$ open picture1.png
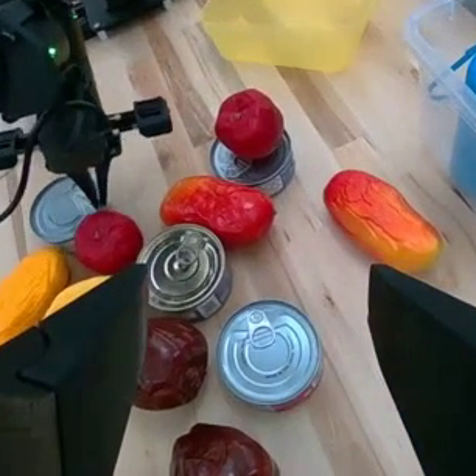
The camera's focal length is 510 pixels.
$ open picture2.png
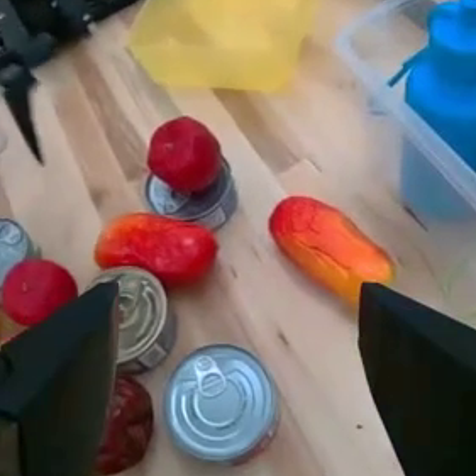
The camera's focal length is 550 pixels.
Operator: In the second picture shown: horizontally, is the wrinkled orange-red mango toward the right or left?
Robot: right
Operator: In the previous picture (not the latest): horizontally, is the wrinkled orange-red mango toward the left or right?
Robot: right
